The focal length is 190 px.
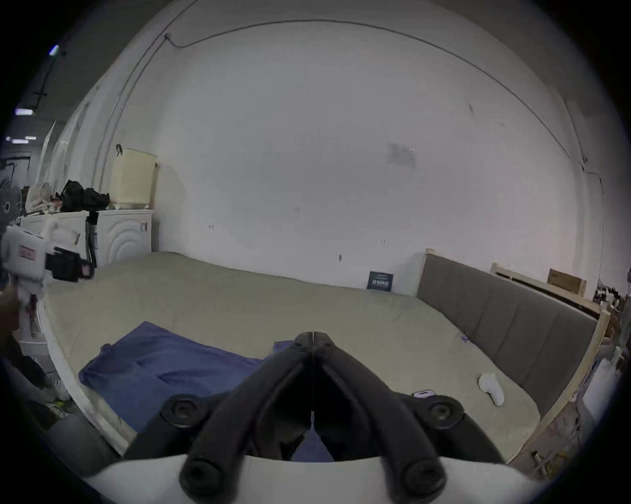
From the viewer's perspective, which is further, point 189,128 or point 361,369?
point 189,128

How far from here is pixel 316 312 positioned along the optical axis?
30.92 inches

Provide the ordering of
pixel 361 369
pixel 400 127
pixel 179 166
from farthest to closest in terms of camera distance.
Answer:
pixel 179 166 → pixel 400 127 → pixel 361 369

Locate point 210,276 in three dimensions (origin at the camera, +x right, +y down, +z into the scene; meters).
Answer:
(-0.619, 0.142, 0.988)

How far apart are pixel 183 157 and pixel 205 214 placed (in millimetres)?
591

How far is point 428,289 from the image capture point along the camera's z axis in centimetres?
100.8

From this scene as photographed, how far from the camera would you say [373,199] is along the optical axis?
1.184m

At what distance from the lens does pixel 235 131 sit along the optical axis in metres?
1.156

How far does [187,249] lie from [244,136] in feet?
3.301

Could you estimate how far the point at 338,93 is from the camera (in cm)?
107.3

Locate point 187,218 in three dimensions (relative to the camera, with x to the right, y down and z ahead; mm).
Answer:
(-1040, -279, 1271)

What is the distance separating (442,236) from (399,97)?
1155 mm

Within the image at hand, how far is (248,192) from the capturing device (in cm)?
122.0

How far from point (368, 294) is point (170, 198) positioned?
1752 millimetres

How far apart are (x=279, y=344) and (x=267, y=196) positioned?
989 mm

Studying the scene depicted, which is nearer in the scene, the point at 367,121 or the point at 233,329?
the point at 233,329

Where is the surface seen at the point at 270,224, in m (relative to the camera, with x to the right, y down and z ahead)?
(-0.308, -0.188, 1.244)

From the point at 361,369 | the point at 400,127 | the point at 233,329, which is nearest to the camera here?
the point at 361,369

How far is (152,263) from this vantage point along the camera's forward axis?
36.38 inches

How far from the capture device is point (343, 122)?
1.113 m

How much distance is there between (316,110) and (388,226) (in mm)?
988

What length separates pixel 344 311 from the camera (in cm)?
82.8
